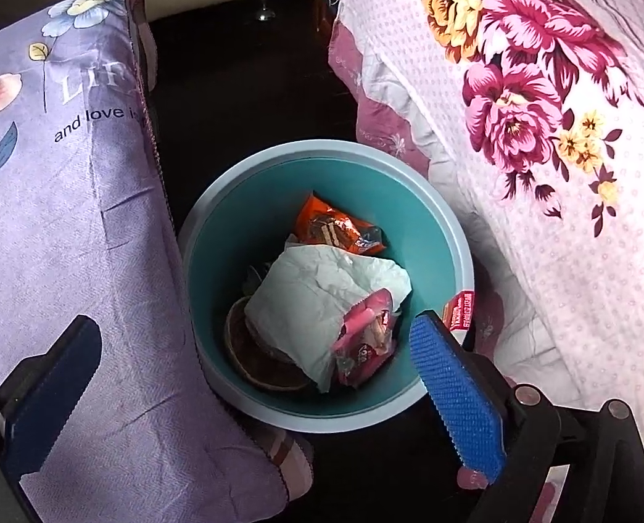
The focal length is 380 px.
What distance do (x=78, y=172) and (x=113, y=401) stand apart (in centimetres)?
16.8

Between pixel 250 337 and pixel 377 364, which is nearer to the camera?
pixel 250 337

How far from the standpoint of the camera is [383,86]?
0.51 m

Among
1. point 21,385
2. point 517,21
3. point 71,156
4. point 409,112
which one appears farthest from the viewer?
point 409,112

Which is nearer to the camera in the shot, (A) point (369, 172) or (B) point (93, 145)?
(B) point (93, 145)

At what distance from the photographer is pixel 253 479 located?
0.21 meters

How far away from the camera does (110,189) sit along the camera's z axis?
0.748 ft

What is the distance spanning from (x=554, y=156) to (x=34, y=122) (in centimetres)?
46.7

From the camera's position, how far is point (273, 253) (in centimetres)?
42.8

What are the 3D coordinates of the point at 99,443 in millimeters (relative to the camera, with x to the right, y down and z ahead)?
(-120, 110, 172)

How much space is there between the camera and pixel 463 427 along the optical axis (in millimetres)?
80

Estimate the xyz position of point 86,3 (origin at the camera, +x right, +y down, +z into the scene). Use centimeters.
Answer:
(-28.1, -31.6, 31.8)

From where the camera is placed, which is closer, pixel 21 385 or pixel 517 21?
pixel 21 385

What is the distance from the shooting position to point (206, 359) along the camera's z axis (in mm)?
253

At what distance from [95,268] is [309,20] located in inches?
46.32

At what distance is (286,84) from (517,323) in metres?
0.87

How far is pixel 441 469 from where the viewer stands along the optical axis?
582 mm

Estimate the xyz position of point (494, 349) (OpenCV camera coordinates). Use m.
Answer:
(0.213, 0.111, 0.423)

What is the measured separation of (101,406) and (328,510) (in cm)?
53.9

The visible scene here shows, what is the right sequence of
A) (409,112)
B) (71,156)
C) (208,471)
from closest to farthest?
(208,471) < (71,156) < (409,112)

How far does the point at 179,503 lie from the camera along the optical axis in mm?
167

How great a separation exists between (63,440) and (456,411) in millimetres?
213

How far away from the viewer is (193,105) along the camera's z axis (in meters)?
0.92
